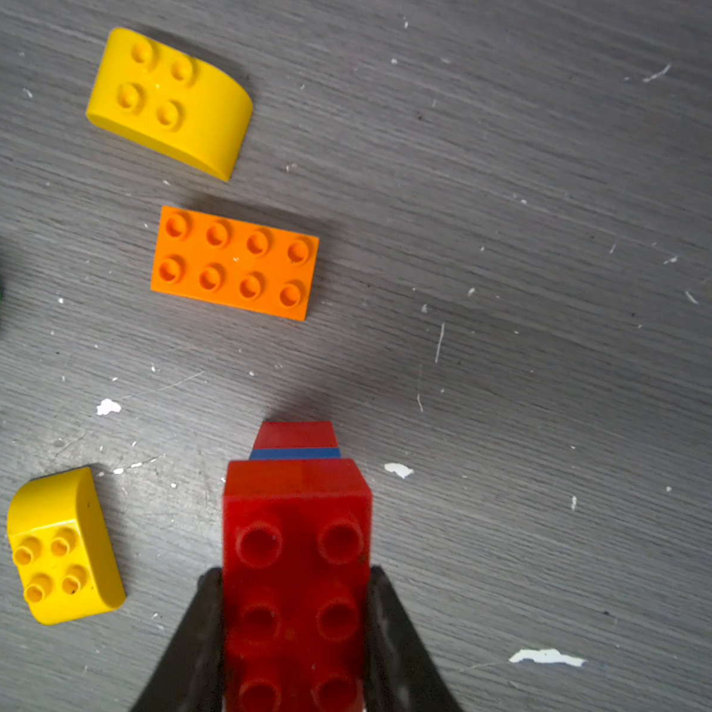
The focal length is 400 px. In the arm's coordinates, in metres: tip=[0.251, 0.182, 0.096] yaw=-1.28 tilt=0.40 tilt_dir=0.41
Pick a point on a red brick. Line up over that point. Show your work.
Red brick: pixel (295, 585)
Going straight down, the gripper lands at: (301, 587)
Error right in the image ≈ -0.001 m
Error up in the image ≈ 0.009 m
Image right, in the arm's axes = (cos(yaw), sin(yaw)) = (cos(-1.28), sin(-1.28)) = (0.287, -0.958)
Image up, in the arm's axes = (-sin(yaw), cos(yaw)) = (0.958, 0.287)
Move = error right · image right + error up · image up = -0.001 · (0.287, -0.958) + 0.009 · (0.958, 0.287) = (0.008, 0.004) m
Goal = tip + move = (0.251, 0.182) + (0.008, 0.004) = (0.259, 0.186) m
Distance to move = √(0.008² + 0.004²) = 0.009 m
Already lined up (within 0.02 m)? 0.009 < 0.02, so yes
